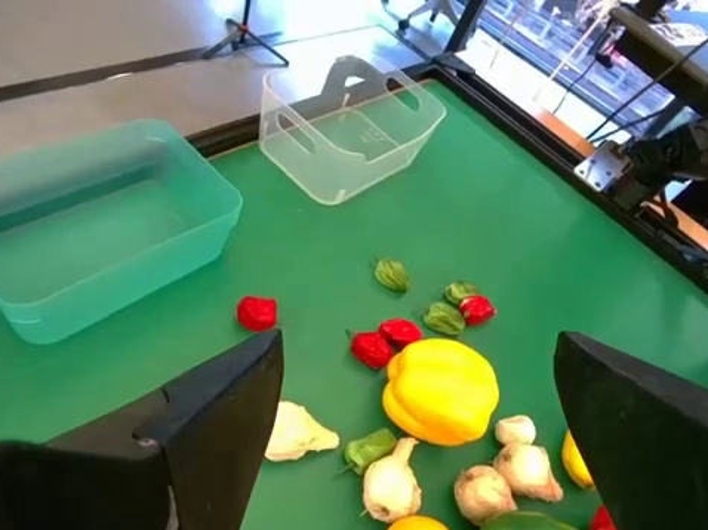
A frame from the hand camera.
Which edge of the photo, left or right, is the teal basket at pixel (82, 221) nearer to? Return JSON.
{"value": "left"}
Would it be wrong to say the gripper is to the right of the garlic bulb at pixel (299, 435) in the wrist camera image? Return JSON.
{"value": "no"}
